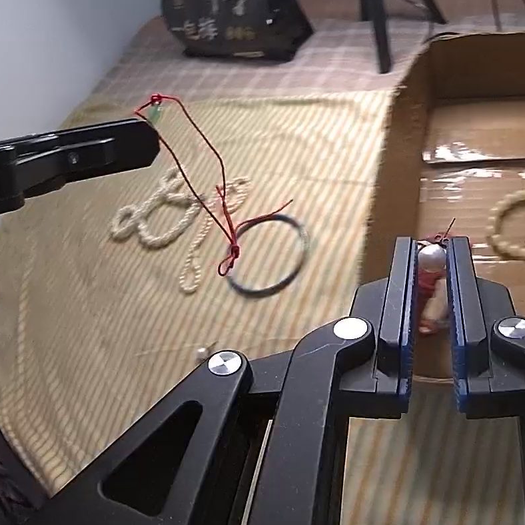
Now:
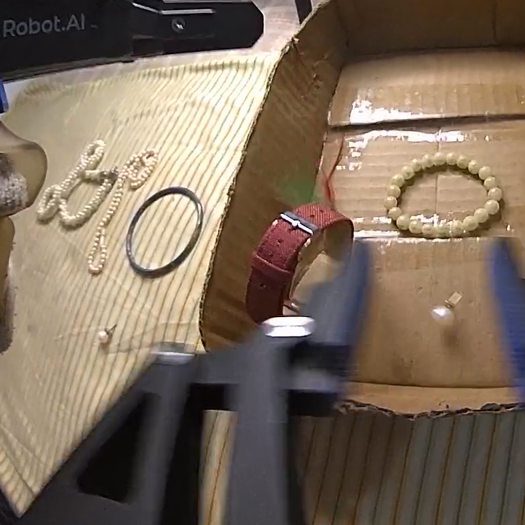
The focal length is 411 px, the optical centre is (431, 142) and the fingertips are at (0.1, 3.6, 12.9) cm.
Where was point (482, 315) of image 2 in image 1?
out of view
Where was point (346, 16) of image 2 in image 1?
[437, 66]
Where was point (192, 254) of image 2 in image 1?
[301, 277]
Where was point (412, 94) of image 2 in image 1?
[499, 137]
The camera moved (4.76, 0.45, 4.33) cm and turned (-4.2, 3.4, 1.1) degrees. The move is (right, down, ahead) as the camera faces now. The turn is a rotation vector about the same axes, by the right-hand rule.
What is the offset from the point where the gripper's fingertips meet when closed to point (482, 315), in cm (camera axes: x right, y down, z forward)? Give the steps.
Same point in image 1: out of view, so can't triangulate
Estimated depth ≈ 18.4 cm
Right of the camera ≈ 2.5 cm
Down from the camera ≈ 8.3 cm
From the fingertips = (right, down, depth) − fingertips = (2.5, 8.3, 18.4) − (0.1, 3.6, 12.9) = (2.4, 4.7, 5.5) cm
Would the fingertips close on that exact spot? no
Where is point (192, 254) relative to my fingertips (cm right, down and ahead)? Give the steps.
Same point in image 1: (301, 277)
Lens distortion: too large to triangulate
Estimated depth ≈ 22.6 cm
Right of the camera ≈ -15.4 cm
Down from the camera ≈ 7.2 cm
From the fingertips = (right, down, depth) − fingertips = (-15.4, 7.2, 22.6) − (0.1, 3.6, 12.9) = (-15.5, 3.6, 9.7) cm
Would the fingertips close on that exact spot? no
